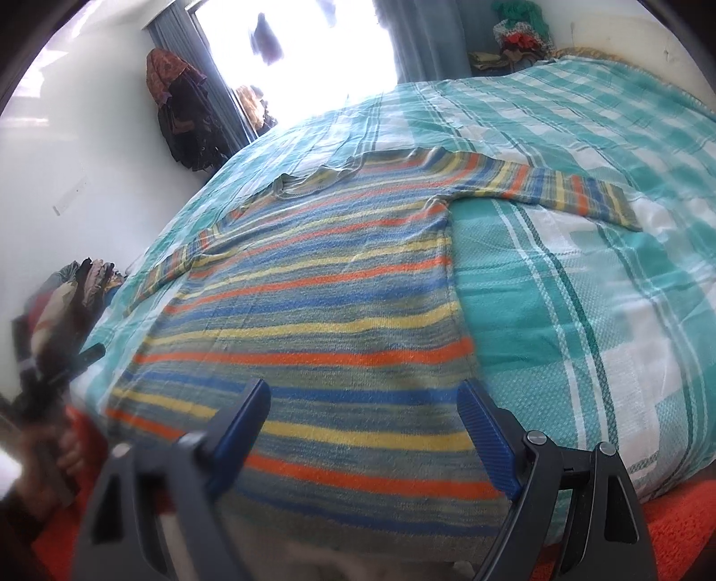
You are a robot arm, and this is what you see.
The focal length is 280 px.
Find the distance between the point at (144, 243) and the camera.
Around 1.592 metres
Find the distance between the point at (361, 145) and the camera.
Around 0.495 metres
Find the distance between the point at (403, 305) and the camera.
Around 0.193 metres
